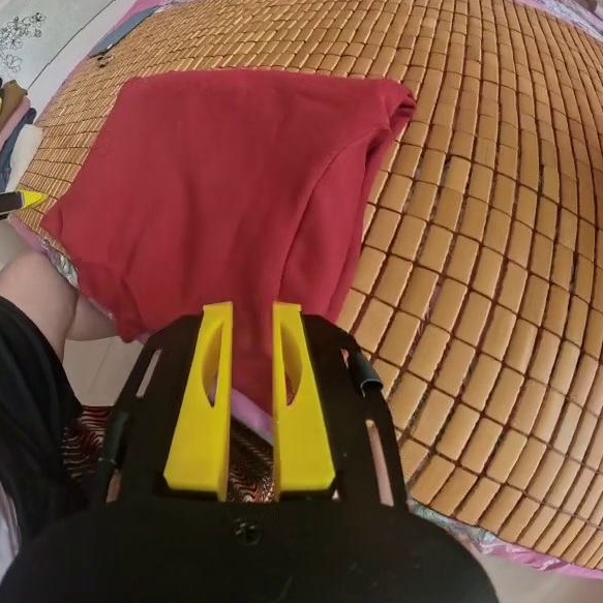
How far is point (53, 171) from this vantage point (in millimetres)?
444

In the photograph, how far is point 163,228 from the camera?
25.6 cm

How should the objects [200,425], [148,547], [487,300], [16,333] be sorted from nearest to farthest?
1. [148,547]
2. [200,425]
3. [487,300]
4. [16,333]

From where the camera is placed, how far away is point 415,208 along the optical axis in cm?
24.0

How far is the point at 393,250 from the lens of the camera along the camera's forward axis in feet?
0.775

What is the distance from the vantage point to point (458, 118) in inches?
9.96

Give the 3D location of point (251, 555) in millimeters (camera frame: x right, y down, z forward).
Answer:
(-7, 45, 39)

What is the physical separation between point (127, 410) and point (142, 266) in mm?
229

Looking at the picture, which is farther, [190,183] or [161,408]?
[190,183]

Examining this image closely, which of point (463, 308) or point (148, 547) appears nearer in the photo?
point (148, 547)

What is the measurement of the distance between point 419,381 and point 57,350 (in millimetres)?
503

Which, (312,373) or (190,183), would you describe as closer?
(312,373)

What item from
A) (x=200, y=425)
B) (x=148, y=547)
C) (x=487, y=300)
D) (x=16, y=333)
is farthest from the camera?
(x=16, y=333)

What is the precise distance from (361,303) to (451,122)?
21.9cm

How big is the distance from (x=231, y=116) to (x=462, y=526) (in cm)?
41.4

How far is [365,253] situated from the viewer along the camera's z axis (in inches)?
9.51

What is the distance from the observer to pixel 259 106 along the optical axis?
242 mm

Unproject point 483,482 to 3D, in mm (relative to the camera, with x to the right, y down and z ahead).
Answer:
(145, 134, 175)

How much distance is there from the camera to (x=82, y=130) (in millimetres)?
450

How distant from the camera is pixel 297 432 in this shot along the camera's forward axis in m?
0.069

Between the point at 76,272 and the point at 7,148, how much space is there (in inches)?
22.69

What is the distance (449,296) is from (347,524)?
0.679 ft

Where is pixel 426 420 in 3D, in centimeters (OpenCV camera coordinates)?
(9.6, 8.7, 19.9)
